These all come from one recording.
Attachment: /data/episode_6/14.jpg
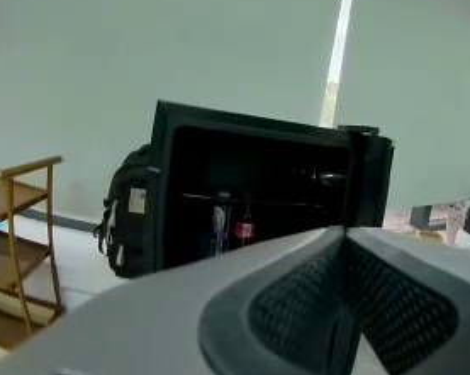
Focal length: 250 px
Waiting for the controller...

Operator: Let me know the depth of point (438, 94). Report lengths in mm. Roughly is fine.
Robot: In camera coordinates, point (438, 94) has a depth of 1159 millimeters.
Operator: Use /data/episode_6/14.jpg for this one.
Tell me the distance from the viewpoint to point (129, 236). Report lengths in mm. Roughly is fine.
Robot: The camera sees point (129, 236) at a depth of 995 millimeters.
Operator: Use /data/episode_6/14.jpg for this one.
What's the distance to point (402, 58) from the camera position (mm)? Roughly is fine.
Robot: The distance between the camera and point (402, 58) comes out to 1077 millimeters.
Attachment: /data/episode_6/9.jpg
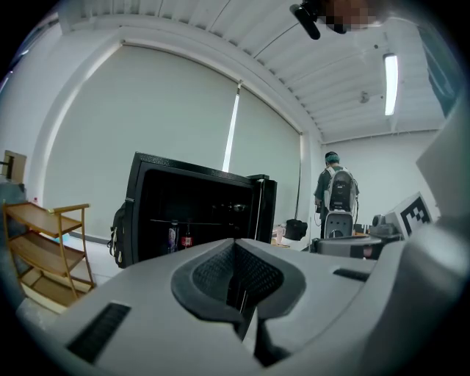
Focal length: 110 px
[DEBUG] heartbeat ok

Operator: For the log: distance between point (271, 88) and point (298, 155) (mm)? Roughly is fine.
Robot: The distance of point (271, 88) from point (298, 155) is about 1431 millimeters.
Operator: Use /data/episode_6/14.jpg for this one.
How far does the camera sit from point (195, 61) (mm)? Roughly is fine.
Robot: The estimated depth of point (195, 61) from the camera is 1042 millimeters.
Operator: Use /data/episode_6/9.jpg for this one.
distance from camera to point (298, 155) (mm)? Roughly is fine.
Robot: Relative to the camera, point (298, 155) sits at a depth of 2168 millimeters.
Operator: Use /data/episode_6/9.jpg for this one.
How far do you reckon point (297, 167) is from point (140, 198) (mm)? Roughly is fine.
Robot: The vector from point (297, 167) to point (140, 198) has a length of 2497 millimeters.
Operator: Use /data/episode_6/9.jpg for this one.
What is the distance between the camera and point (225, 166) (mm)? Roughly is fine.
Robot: Point (225, 166) lies at roughly 1150 millimeters from the camera.
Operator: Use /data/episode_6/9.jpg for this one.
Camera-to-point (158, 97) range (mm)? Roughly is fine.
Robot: The depth of point (158, 97) is 740 millimeters.
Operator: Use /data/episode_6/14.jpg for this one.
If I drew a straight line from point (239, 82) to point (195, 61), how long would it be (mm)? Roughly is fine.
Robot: The actual distance between point (239, 82) and point (195, 61) is close to 207 millimeters.
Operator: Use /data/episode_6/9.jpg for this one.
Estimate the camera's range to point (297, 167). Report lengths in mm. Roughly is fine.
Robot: Point (297, 167) has a depth from the camera of 2123 millimeters.
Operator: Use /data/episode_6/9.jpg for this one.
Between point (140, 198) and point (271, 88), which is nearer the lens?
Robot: Between point (271, 88) and point (140, 198), the one more in the foreground is point (140, 198).
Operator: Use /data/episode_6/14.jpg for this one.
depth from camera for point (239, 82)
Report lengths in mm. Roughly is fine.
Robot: The distance between the lens and point (239, 82) is 1080 millimeters.
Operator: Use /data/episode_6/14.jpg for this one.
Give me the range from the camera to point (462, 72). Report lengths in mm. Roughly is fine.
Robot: Along the camera's viewing axis, point (462, 72) is 1127 millimeters out.
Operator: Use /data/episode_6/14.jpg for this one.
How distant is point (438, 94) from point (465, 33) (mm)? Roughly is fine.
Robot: The distance of point (465, 33) from point (438, 94) is about 597 millimeters.
